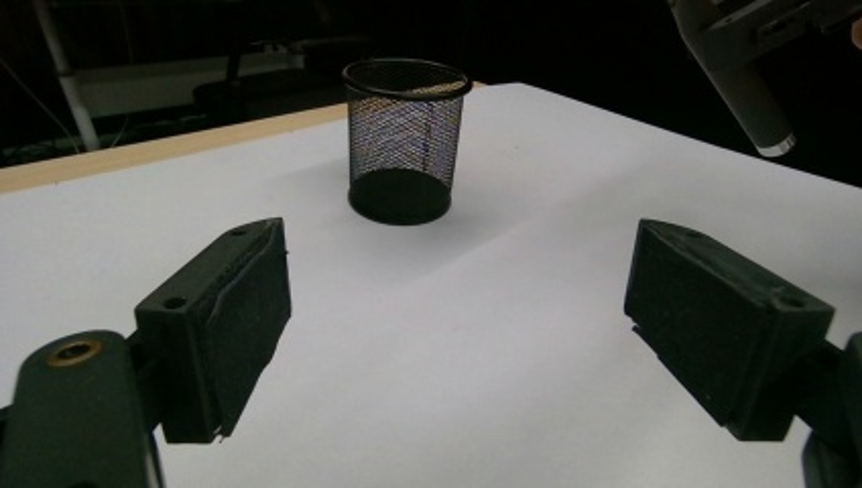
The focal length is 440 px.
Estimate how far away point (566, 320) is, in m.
0.26
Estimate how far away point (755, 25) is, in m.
0.20
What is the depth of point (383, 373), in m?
0.22
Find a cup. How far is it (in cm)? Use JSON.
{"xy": [397, 188], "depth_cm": 31.4}
